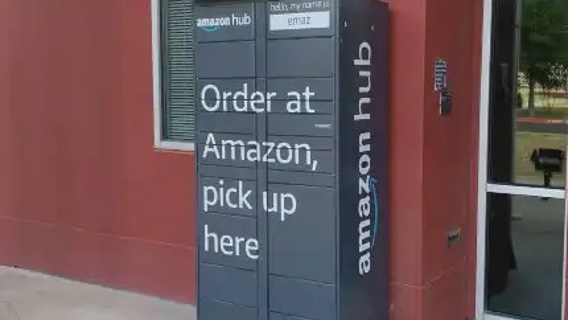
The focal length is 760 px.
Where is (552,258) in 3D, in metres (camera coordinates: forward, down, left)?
(4.25, 0.55, -1.51)

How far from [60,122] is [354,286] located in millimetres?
2845

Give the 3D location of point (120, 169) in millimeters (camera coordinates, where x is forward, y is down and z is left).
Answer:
(5180, 68, 1102)

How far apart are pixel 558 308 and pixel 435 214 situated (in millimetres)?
950

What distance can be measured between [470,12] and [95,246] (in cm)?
297

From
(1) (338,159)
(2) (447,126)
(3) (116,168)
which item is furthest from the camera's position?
(3) (116,168)

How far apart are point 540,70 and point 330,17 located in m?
1.49

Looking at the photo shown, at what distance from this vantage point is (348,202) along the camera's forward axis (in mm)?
3514

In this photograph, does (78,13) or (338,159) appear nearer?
(338,159)

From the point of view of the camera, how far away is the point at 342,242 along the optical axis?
3474mm

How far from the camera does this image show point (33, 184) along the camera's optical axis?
18.7 ft

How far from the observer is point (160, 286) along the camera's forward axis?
16.6 feet

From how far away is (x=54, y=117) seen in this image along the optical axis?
18.1 feet

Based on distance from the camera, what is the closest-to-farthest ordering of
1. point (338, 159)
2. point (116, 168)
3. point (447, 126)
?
point (338, 159), point (447, 126), point (116, 168)

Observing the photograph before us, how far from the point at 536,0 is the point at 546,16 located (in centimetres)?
10

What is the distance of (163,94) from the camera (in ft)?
16.4

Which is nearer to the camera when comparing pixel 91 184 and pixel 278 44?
pixel 278 44

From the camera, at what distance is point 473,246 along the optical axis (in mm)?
4409

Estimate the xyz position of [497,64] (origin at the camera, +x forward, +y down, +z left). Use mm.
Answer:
(4300, -539, -1202)

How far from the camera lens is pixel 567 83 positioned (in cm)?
411

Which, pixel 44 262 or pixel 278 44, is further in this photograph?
pixel 44 262

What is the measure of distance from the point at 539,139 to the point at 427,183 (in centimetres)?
82

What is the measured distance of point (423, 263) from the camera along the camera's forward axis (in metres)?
3.88
